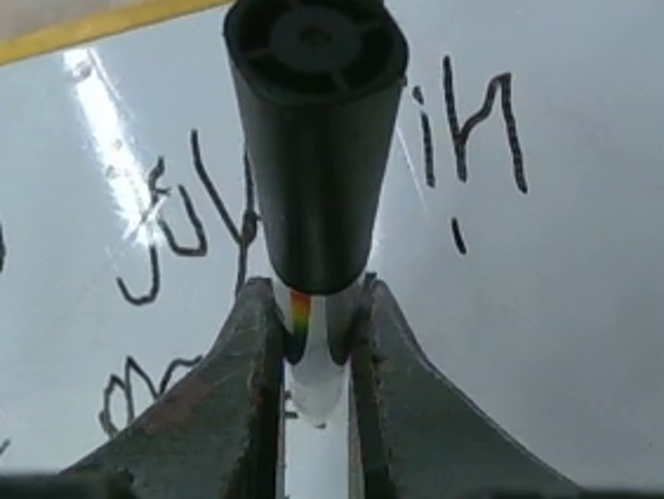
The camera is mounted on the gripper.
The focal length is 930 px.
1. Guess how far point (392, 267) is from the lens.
21.1 cm
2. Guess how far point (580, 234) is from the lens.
19.4 cm
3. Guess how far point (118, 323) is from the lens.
24.2 cm
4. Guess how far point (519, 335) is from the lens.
20.6 cm
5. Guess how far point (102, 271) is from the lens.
23.9 cm
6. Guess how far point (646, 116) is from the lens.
18.3 cm
